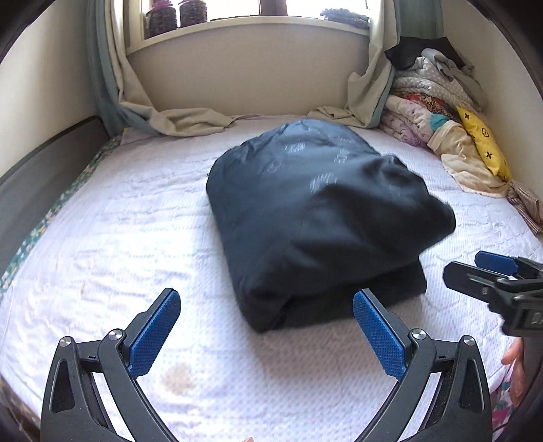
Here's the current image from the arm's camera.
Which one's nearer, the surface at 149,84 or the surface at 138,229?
the surface at 138,229

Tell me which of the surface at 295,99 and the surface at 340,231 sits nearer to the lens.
the surface at 340,231

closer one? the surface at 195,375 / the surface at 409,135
the surface at 195,375

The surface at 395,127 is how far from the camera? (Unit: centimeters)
approximately 68.6 centimeters

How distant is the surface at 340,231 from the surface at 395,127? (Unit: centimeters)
approximately 85.0 centimeters

